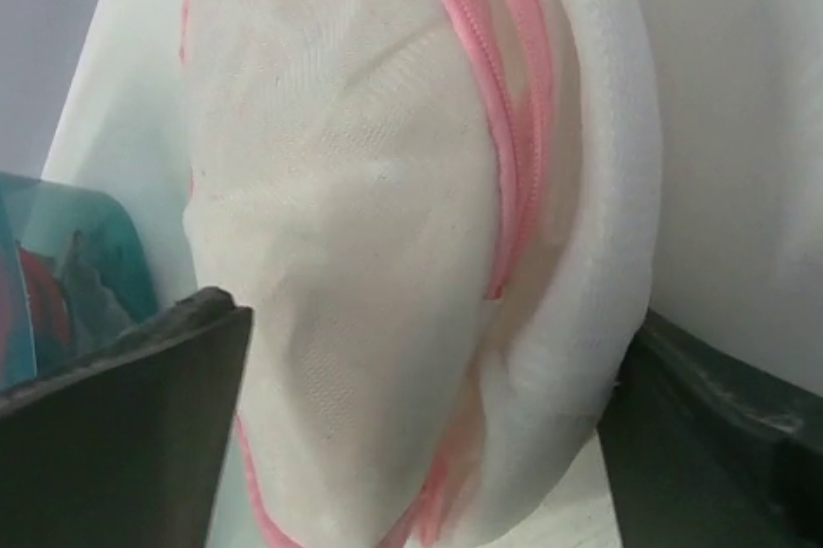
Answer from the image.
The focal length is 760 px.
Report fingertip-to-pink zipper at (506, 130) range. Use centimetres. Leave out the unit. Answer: 4.5
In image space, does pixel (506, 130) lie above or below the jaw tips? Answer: above
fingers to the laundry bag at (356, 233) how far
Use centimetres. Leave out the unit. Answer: 2.2
